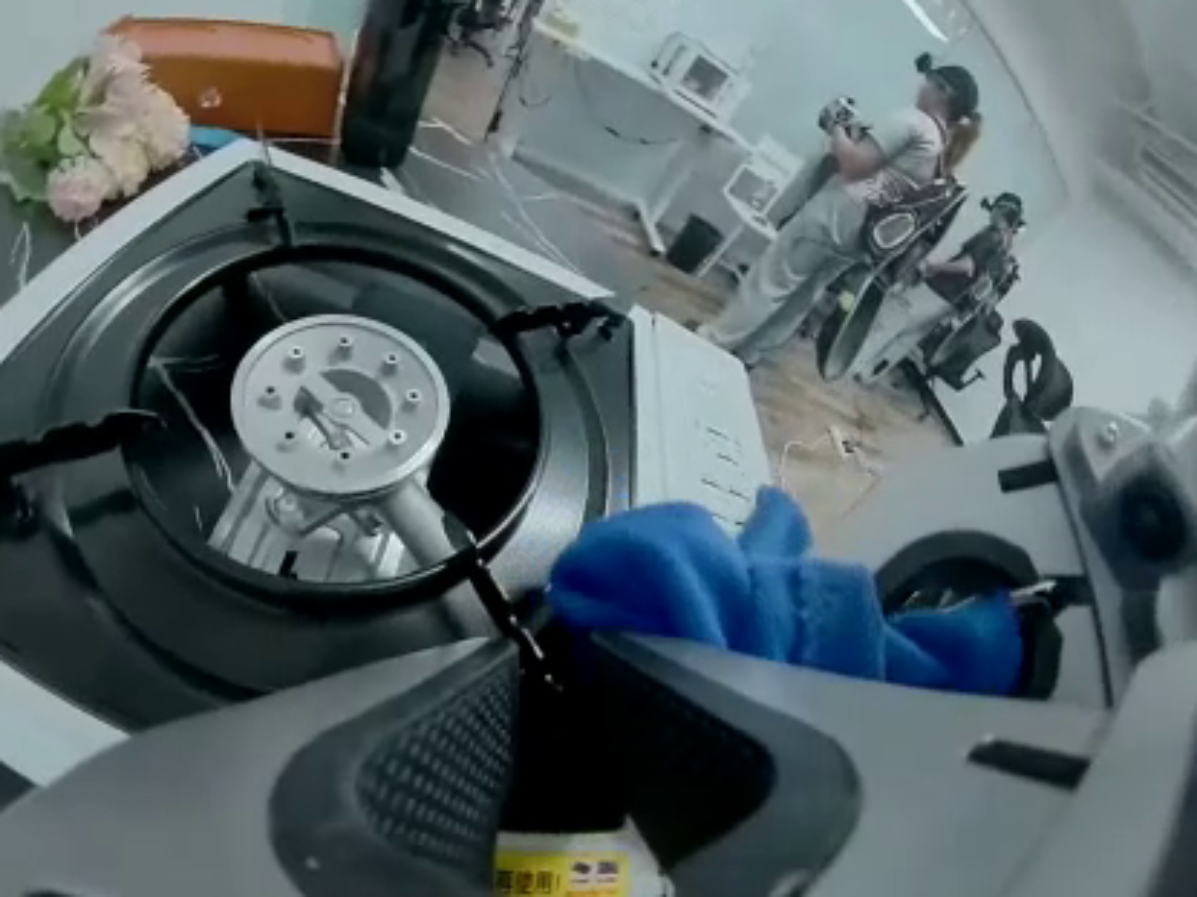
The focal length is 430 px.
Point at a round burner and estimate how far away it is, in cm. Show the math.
Position in the image: (341, 405)
Edges: (232, 409), (448, 409)
Size in the image = 448 - 232 = 216 px
True size: about 6.6 cm
Distance = focal length * true size / size in the image = 430 * 6.6 / 216 = 13.1 cm
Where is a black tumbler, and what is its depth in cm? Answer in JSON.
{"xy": [393, 90], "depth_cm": 32.1}
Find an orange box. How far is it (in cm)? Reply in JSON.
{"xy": [237, 76], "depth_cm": 28.5}
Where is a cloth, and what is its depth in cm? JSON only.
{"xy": [661, 569], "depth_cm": 9.0}
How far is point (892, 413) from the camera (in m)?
2.717
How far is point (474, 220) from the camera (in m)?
0.384
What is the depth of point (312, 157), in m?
0.346
